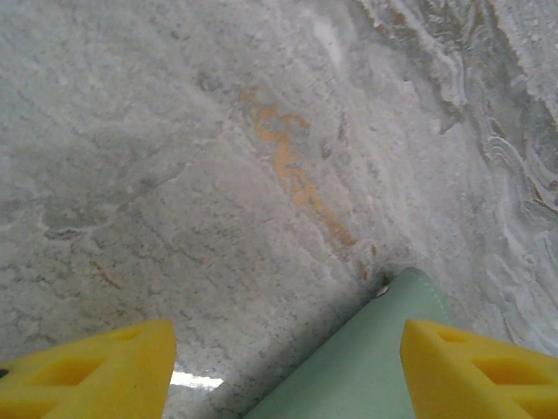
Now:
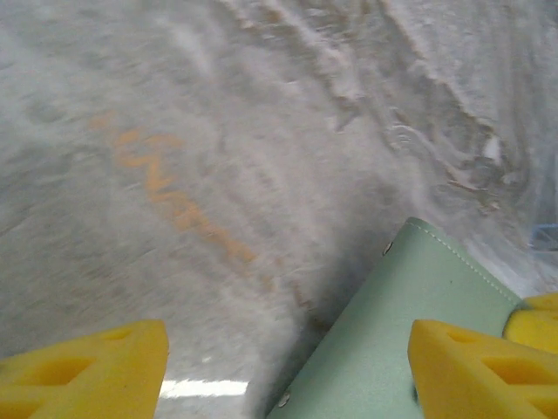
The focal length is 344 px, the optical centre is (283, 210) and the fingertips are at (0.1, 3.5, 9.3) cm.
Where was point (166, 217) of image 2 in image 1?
[287, 191]
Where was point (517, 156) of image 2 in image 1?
out of view
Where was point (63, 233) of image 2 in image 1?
[204, 191]
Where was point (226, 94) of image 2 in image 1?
[351, 85]
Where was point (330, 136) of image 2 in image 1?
[433, 138]
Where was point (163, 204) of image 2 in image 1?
[287, 179]
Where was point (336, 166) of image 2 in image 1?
[434, 167]
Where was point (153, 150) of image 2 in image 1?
[285, 128]
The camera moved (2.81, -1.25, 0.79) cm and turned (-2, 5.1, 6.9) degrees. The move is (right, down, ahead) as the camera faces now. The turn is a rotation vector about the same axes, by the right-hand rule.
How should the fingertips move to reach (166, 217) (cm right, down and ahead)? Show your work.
Match in image 1: (287, 191)
Lens distortion: small
Without the rotation = (287, 191) rotated by (2, -5.1, -6.9) degrees = (253, 180)
Shift in x = 253 - 166 = 87 px
Pixels from centre = 253 - 283 = -30 px
Depth = (focal length * move right - pixels from centre * move ahead) / shift = (344 * 2.81 - (-30) * 0.79) / 87 = (966.64 - (-23.7)) / 87 = 990.34 / 87 = 11.4 cm
Right of the camera = (x - centre x) * depth / focal length = (166 - 283) * 11.4 / 344 = -3.9 cm
Down from the camera = (y - centre y) * depth / focal length = (217 - 210) * 11.4 / 344 = 0.2 cm
From the fingertips = (right, down, depth) - fingertips = (-3.9, 0.2, 11.4) - (0.1, 3.5, 9.3) = (-4.0, -3.3, 2.1) cm
Would the fingertips close on that exact spot? no
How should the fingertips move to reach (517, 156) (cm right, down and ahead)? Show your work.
Match in image 1: out of view, so can't triangulate
Estimated depth ~ 24.2 cm
Right of the camera ~ 16.7 cm
Down from the camera ~ -3.8 cm
From the fingertips = (right, down, depth) - fingertips = (16.7, -3.8, 24.2) - (0.1, 3.5, 9.3) = (16.6, -7.3, 14.9) cm
Would the fingertips close on that exact spot? no
